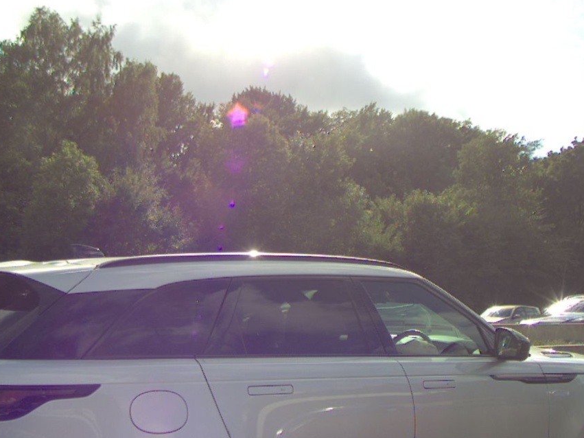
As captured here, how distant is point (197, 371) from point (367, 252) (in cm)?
4443

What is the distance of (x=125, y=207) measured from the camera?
116ft

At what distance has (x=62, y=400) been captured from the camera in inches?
88.2

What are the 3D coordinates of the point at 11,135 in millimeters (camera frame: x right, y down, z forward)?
(-21206, -6115, 49636)

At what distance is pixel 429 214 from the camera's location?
5054cm

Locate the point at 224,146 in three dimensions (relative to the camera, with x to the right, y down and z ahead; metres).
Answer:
(-4.23, -4.22, 41.89)

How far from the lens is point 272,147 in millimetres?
43510

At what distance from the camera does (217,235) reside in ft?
131

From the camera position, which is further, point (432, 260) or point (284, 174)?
point (432, 260)

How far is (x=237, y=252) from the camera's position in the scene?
131ft

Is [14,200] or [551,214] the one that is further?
[551,214]

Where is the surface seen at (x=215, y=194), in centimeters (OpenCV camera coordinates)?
(-473, -141, 4094)

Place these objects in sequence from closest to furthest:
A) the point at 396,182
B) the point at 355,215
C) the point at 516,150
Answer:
the point at 355,215, the point at 516,150, the point at 396,182

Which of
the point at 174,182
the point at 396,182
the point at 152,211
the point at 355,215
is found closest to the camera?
the point at 152,211

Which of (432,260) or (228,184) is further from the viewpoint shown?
(432,260)

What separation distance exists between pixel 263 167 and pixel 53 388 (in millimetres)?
40685

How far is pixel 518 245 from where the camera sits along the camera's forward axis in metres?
55.4

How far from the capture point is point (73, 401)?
2.23 meters

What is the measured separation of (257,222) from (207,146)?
219 inches

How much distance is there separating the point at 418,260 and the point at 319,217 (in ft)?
33.4

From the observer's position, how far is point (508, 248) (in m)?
55.3

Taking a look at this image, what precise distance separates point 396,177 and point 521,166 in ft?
51.1

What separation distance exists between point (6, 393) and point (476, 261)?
52.1 metres
